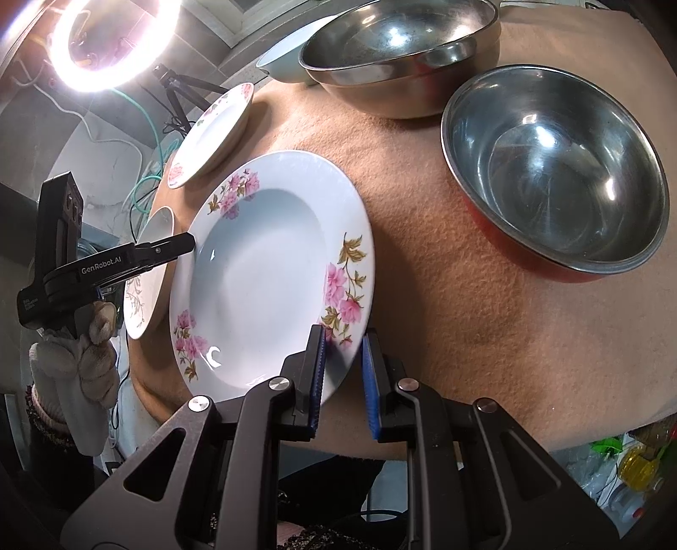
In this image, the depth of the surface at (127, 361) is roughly 37.8 centimetres.
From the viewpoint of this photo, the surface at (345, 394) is 13.7 centimetres away.
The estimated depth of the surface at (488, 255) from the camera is 12.0 centimetres.
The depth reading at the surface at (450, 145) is 8.7 centimetres.
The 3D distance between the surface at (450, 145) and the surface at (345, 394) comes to 13.6 centimetres.
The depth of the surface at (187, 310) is 19.8 centimetres.
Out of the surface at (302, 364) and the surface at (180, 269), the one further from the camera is the surface at (180, 269).
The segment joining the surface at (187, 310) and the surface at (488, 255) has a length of 22.8 centimetres.
